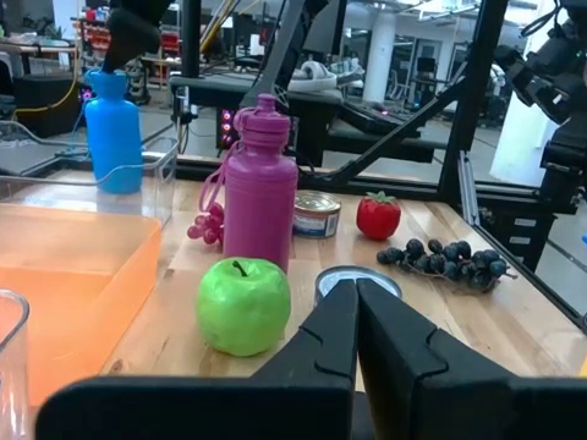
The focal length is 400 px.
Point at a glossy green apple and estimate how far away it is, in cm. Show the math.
Location: (241, 306)
Endpoints: (243, 258), (243, 356)
Span in the image = 356 - 258 = 98 px
True span ≈ 7.9 cm
Distance = focal length · true span / span in the image = 400 · 7.9 / 98 = 32.2 cm
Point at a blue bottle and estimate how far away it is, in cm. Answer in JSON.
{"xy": [111, 111], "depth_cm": 51.4}
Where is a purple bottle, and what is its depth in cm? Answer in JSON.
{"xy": [261, 172], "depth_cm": 38.2}
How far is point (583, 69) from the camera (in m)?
0.534
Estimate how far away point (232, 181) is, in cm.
39.0
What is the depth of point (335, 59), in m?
1.336
